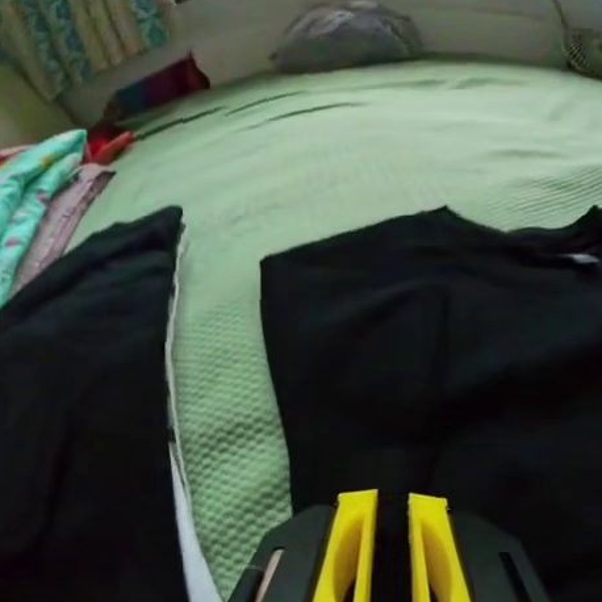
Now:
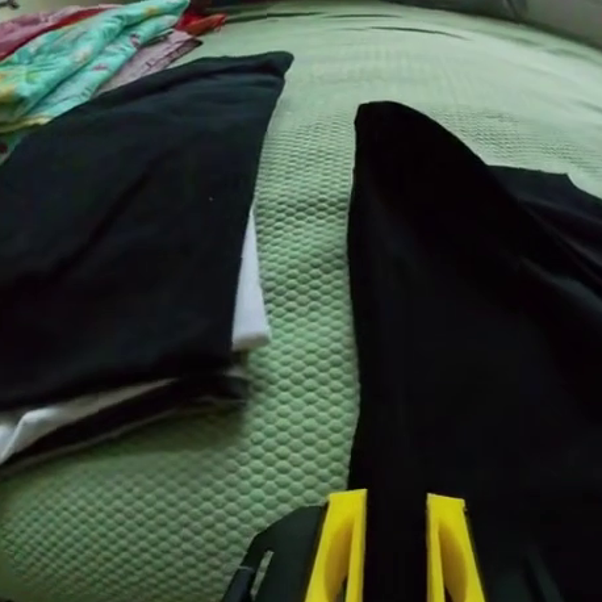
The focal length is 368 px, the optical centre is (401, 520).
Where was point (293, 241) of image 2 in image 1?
[223, 482]
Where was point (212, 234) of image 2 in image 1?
[146, 509]
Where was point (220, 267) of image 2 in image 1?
[162, 548]
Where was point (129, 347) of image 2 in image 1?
out of view
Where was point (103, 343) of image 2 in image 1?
out of view
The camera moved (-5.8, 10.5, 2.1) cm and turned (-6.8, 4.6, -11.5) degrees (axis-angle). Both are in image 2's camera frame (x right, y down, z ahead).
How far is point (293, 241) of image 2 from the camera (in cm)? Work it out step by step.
Same point in image 1: (223, 482)
Lens distortion: too large to triangulate
Estimated depth: about 19.5 cm
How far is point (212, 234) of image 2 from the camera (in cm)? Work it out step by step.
Same point in image 1: (146, 509)
Lens distortion: too large to triangulate
Estimated depth: about 16.2 cm
